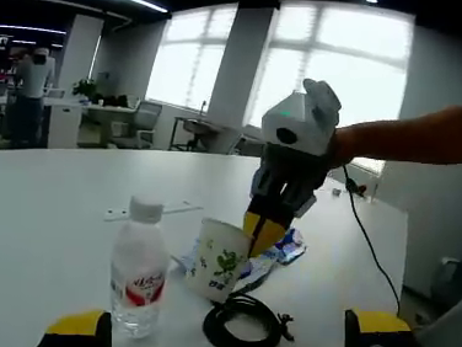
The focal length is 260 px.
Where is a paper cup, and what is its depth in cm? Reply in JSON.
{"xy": [224, 259], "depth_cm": 26.6}
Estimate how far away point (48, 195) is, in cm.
52.5
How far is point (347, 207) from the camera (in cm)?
122.9
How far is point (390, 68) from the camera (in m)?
1.99
